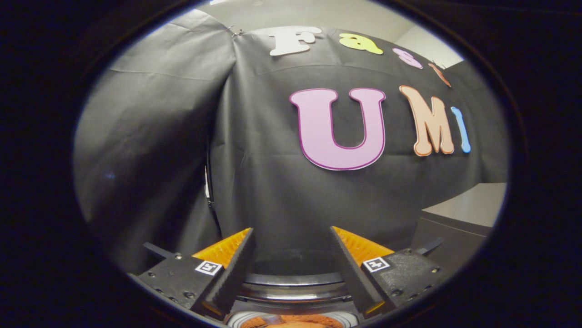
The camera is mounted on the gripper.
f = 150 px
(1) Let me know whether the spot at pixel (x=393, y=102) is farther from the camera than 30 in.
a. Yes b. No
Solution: b.
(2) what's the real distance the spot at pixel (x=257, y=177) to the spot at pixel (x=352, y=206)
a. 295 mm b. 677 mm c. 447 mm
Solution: a.
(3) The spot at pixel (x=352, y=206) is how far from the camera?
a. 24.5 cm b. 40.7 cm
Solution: b.
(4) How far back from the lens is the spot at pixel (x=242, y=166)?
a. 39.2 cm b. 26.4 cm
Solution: a.
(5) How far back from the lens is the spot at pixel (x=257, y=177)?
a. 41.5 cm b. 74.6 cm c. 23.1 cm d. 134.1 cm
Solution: a.
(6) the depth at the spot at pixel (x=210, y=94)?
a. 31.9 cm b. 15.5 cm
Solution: a.
